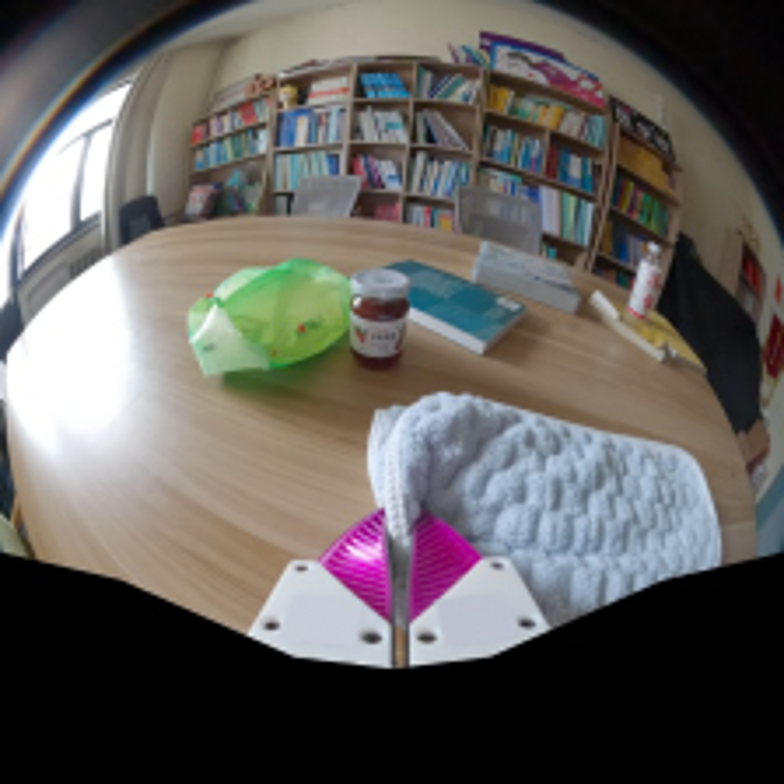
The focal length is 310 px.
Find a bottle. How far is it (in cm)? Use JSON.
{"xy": [379, 299], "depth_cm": 27.2}
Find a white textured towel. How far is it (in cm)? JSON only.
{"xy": [596, 498], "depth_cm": 18.2}
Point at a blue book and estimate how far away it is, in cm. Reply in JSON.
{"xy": [474, 316], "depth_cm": 39.7}
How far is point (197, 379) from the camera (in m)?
0.289
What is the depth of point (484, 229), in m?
1.198
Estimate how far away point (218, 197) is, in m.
1.928
